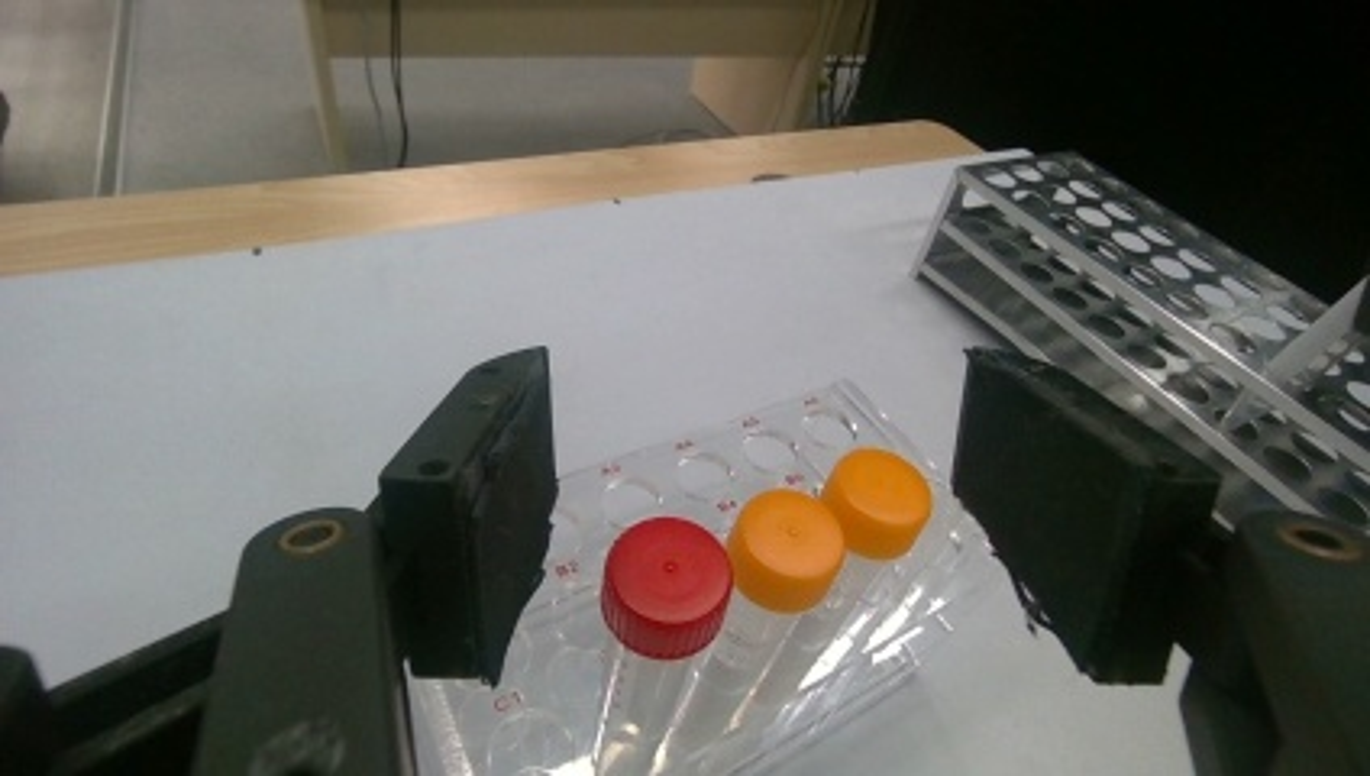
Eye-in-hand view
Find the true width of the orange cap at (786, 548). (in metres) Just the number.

0.020

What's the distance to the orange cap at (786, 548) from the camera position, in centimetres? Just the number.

12.6

